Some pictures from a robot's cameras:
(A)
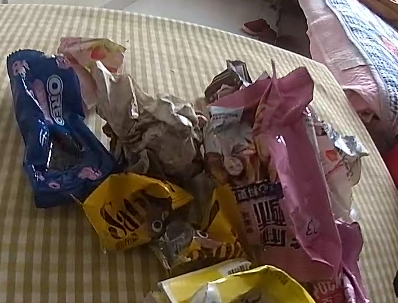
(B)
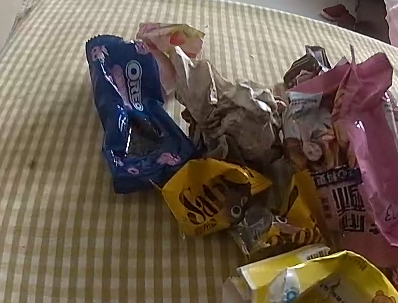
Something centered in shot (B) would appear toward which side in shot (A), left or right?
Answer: left
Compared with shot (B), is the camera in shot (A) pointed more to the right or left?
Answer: right
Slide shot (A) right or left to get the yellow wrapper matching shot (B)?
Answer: right
